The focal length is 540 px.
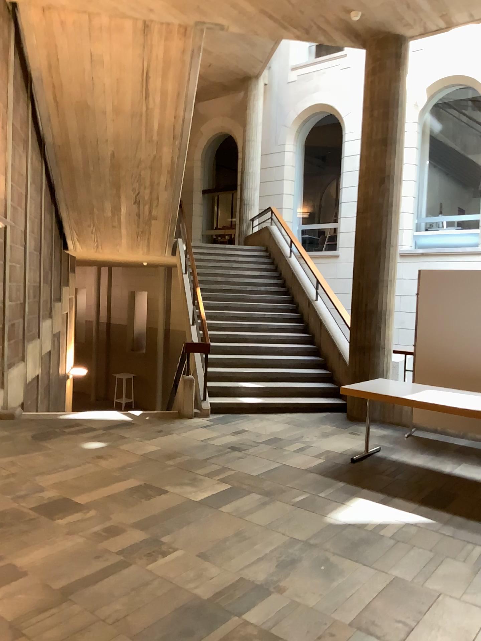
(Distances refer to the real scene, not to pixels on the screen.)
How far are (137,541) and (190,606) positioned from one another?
0.77m

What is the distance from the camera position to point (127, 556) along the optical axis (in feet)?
10.3

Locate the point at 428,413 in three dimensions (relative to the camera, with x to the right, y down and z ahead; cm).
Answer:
(163, 86, 463)

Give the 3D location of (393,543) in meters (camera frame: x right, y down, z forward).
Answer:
(0.98, 1.47, 3.42)

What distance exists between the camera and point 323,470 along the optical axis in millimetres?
4703

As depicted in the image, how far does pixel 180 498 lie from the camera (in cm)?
402

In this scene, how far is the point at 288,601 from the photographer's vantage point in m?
2.75

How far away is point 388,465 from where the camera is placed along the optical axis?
16.0 ft

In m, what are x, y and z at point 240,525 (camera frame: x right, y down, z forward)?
(0.01, 1.42, 3.59)

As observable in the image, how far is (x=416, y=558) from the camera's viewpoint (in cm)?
324

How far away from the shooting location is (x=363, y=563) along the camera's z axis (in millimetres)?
3162

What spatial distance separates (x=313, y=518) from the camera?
3.76 m

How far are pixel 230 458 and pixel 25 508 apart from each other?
1873 millimetres

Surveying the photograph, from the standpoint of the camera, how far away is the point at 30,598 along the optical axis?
2.71 metres
